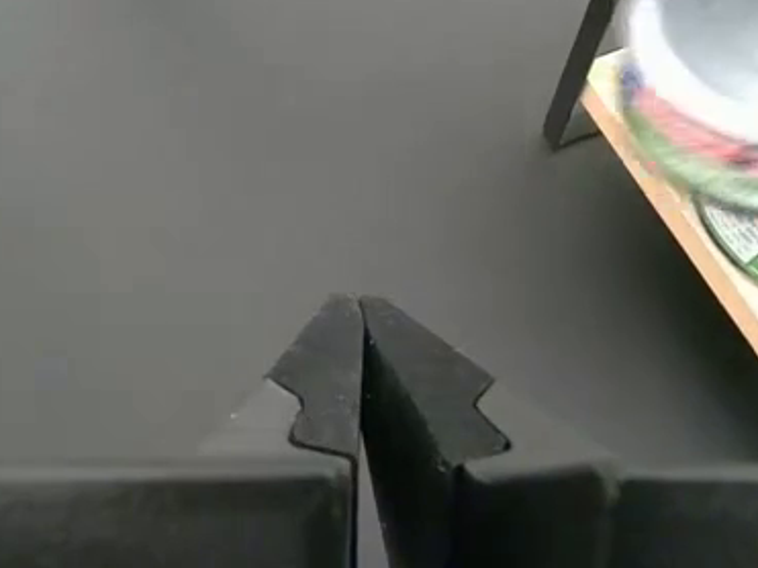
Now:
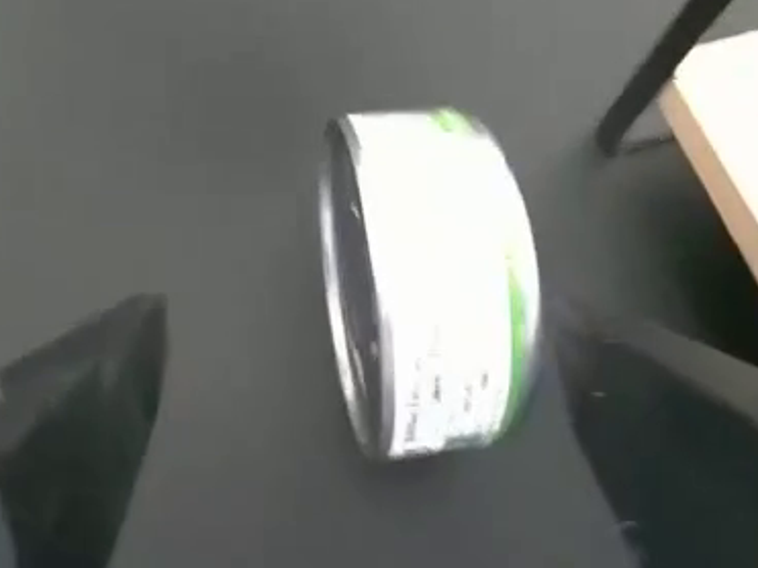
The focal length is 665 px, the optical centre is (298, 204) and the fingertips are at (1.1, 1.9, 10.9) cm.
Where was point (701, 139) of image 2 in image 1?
[618, 129]
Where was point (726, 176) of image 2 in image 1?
[642, 161]
